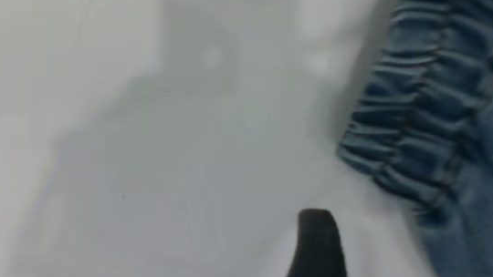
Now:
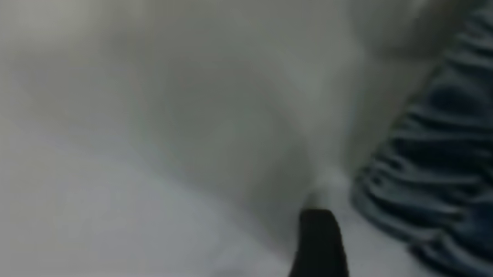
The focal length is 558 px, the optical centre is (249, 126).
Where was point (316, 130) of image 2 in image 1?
[314, 120]
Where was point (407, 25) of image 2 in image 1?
[357, 58]
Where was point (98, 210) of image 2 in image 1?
[196, 172]
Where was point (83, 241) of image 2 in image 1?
[189, 191]
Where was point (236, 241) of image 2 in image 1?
[275, 191]
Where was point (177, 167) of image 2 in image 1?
[238, 145]
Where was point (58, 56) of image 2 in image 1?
[176, 86]
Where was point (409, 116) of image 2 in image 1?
[359, 103]
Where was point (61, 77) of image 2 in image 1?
[177, 98]
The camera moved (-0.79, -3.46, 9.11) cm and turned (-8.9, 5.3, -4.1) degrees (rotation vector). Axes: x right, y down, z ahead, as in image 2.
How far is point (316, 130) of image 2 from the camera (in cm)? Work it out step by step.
Same point in image 1: (314, 120)
Lens distortion: small
Without the rotation = (314, 120) rotated by (8.9, -5.3, 4.1) degrees = (266, 36)
Shift in y = 36 - 130 = -94 px
Pixels from centre = 36 - 126 = -90 px
Depth = (focal length × move down - pixels from centre × move ahead) / shift = (558 × (-3.46) - (-90) × 9.11) / (-94) = (-1930.68 - (-819.9)) / (-94) = -1110.78 / (-94) = 11.8 cm
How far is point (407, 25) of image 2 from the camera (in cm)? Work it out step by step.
Same point in image 1: (357, 58)
Lens distortion: small
Without the rotation = (357, 58) rotated by (8.9, -5.3, 4.1) degrees = (314, -24)
Shift in x = 314 - 407 = -93 px
Pixels from centre = 314 - 249 = 65 px
Depth = (focal length × move right - pixels from centre × move ahead) / shift = (558 × (-0.79) - 65 × 9.11) / (-93) = (-440.82 - 592.15) / (-93) = -1032.97 / (-93) = 11.1 cm
